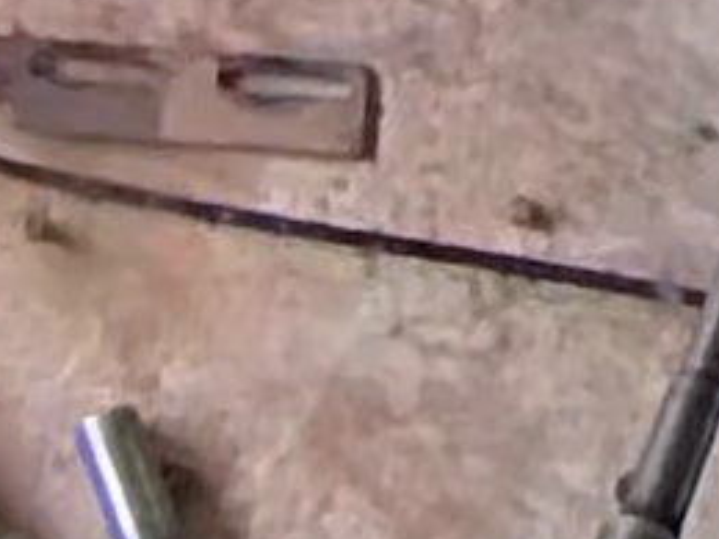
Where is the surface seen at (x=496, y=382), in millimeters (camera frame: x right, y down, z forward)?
(49, 41, 780)

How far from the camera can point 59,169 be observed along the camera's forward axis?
2.527 feet

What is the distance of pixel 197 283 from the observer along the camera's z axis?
0.776 metres

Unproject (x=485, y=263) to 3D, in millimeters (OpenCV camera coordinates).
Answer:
(46, -2, 785)

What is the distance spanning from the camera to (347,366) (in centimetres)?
77.6

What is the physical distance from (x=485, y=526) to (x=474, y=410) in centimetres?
4.2

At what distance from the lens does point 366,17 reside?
790mm

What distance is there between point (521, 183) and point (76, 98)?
16.3 cm

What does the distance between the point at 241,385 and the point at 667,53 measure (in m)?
0.195

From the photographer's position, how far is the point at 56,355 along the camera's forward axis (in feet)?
2.532

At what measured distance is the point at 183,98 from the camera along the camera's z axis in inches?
30.61

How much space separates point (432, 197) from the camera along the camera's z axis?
781 mm

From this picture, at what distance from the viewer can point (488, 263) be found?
785 mm

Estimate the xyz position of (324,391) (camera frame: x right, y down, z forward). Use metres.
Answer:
(-0.012, 0.044, 0.774)

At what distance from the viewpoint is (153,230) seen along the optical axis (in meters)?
0.775

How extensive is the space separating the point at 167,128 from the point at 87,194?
0.037 meters
